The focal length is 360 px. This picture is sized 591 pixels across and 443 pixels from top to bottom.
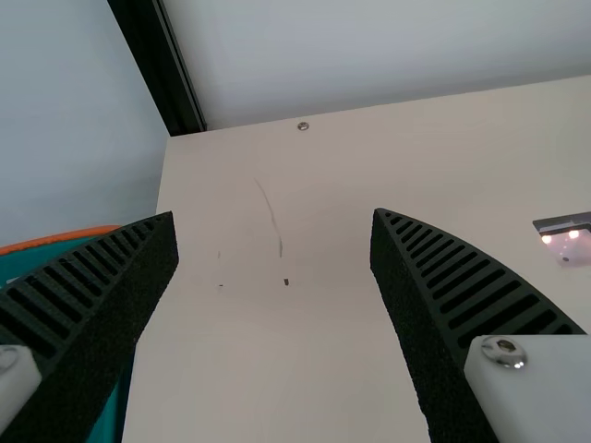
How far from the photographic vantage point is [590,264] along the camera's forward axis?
302 mm

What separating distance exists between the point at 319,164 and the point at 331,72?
0.477 feet

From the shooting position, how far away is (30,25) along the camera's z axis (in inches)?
15.04

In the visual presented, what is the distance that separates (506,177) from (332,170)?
6.99 inches

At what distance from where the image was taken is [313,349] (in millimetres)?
281

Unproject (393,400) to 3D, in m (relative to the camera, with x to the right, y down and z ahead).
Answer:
(0.070, 0.131, 0.255)

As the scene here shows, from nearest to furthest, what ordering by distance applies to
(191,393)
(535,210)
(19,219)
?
(191,393)
(535,210)
(19,219)

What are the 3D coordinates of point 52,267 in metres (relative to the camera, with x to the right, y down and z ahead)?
(-0.063, 0.013, 0.092)

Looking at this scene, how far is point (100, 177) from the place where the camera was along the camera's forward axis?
21.90 inches

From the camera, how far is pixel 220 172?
0.41 metres

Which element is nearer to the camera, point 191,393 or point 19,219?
point 191,393

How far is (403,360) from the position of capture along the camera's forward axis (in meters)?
0.27

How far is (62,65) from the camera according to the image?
1.371ft

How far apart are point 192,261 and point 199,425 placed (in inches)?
5.44

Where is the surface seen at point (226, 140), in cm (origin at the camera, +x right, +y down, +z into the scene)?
(-8.4, -9.2, 44.0)

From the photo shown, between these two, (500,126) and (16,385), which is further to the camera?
(500,126)

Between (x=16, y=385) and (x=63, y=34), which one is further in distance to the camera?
(x=63, y=34)

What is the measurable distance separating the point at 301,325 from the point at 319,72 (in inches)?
12.72

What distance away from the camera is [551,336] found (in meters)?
0.07

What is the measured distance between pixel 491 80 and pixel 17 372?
58.2 centimetres

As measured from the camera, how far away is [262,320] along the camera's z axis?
0.30m

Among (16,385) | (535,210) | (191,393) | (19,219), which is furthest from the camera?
(19,219)
